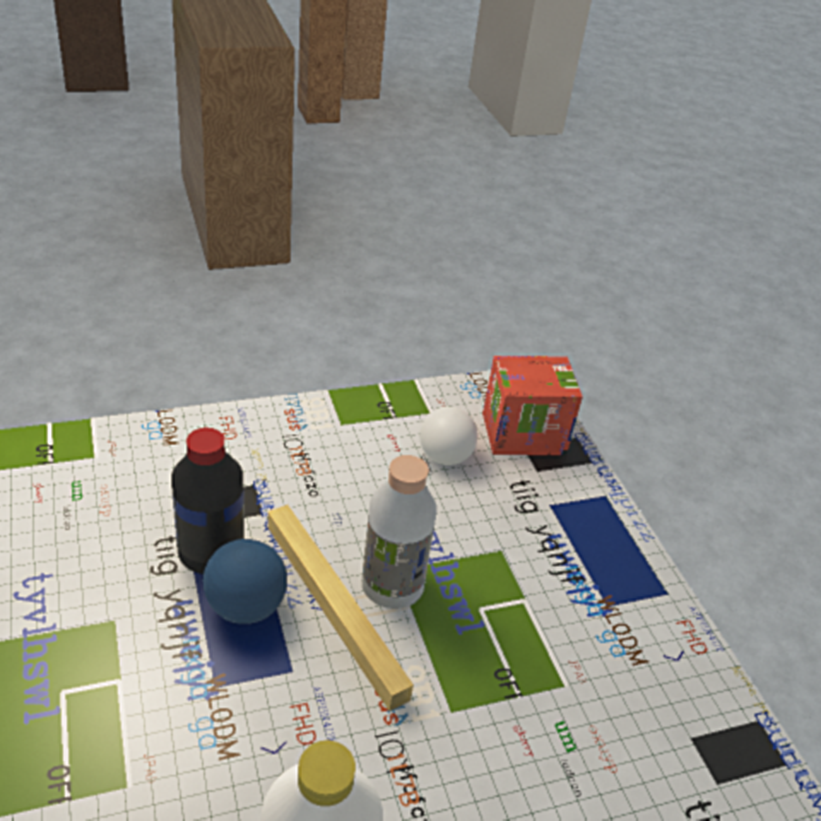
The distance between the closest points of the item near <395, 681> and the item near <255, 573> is 2.1 cm.
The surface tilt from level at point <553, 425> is 90°.
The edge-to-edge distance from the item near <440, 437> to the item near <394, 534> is 11.5 cm.
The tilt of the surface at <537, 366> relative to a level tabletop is 0°.
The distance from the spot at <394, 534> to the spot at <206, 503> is 15.0 cm.
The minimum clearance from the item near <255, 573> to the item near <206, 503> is 0.9 cm.
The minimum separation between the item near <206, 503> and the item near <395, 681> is 2.5 cm.
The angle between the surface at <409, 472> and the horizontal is 2°.
